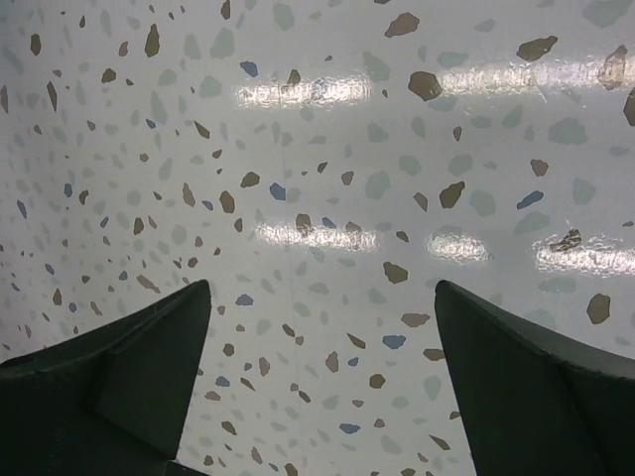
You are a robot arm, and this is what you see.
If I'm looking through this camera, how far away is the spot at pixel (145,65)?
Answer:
0.315 m
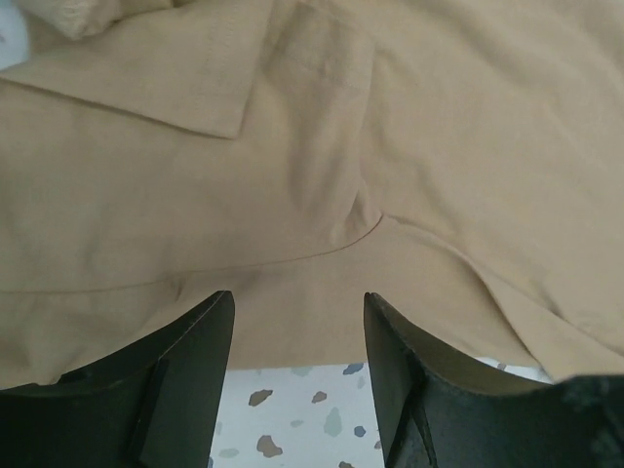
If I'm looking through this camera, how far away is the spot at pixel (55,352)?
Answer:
0.187 m
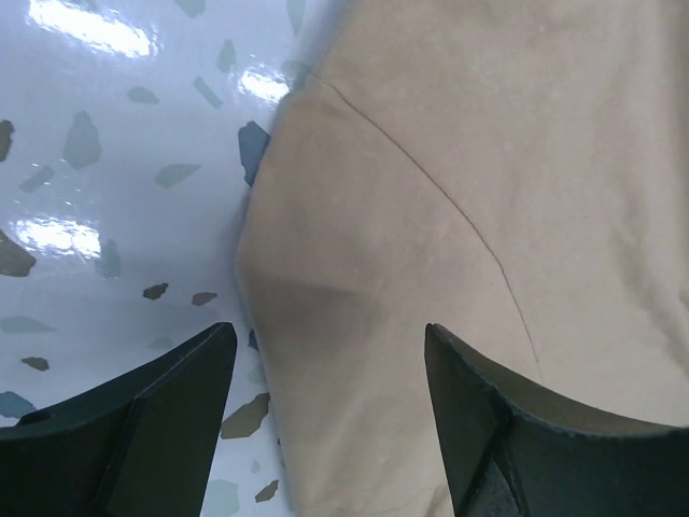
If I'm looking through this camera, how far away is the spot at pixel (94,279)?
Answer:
0.139 m
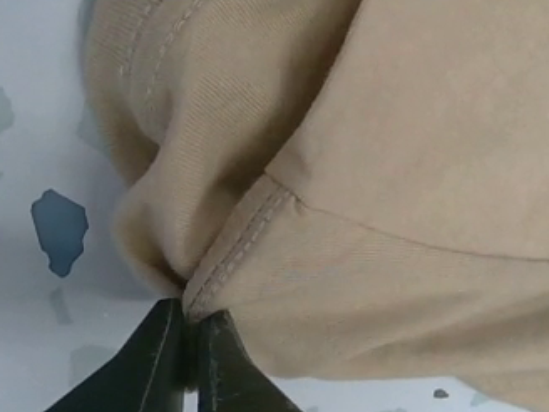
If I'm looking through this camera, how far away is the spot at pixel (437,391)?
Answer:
0.215 m
